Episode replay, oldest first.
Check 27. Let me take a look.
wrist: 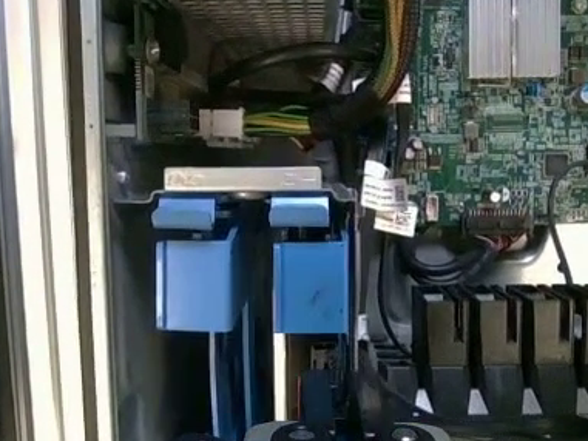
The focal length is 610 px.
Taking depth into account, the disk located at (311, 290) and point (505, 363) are 10.6 cm apart.
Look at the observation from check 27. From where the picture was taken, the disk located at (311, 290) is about 17.5 cm away.
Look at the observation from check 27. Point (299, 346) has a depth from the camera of 18.4 cm.
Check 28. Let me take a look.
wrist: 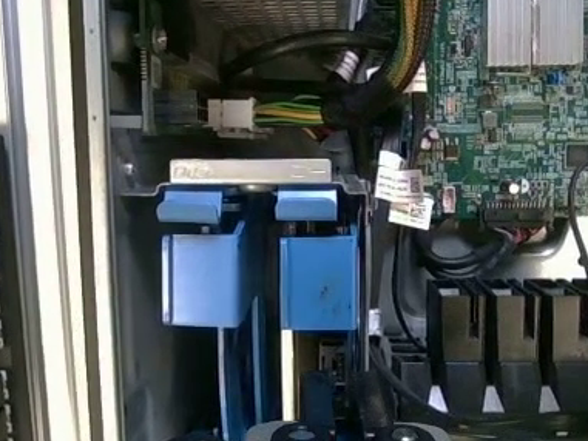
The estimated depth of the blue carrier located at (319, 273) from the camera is 17.0 cm.
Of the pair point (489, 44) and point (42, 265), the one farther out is point (42, 265).
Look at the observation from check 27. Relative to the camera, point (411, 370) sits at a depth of 24.1 cm.
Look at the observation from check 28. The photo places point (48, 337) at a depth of 35.2 cm.
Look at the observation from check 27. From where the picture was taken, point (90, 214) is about 16.0 cm away.
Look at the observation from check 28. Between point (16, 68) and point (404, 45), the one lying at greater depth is point (16, 68).
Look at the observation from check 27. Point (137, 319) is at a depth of 19.1 cm.
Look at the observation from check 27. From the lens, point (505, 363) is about 23.8 cm away.
